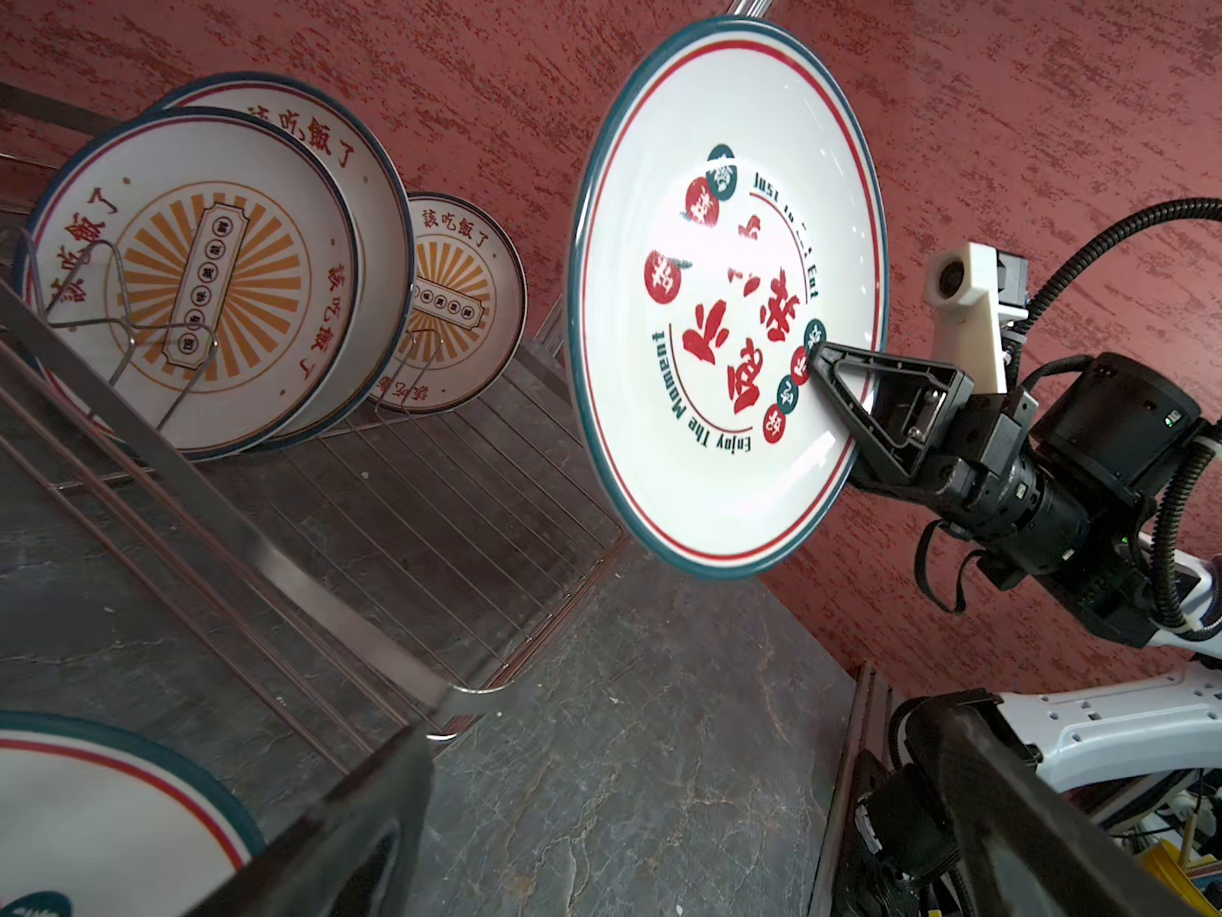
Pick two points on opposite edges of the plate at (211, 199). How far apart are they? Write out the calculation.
True size ≈ 17.6 cm
Opposite edges: (85, 147), (324, 378)
Size in pixels = √((324 - 85)² + (378 - 147)²) = 332 px
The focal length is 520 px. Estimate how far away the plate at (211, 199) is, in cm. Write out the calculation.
Distance = focal length × true size / size in pixels = 520 × 17.6 / 332 = 27.6 cm
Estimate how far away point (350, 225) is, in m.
0.274
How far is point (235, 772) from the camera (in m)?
0.217
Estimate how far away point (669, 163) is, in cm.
17.0
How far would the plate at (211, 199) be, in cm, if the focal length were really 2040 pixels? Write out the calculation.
Distance = focal length × true size / size in pixels = 2040 × 17.6 / 332 = 108.1 cm
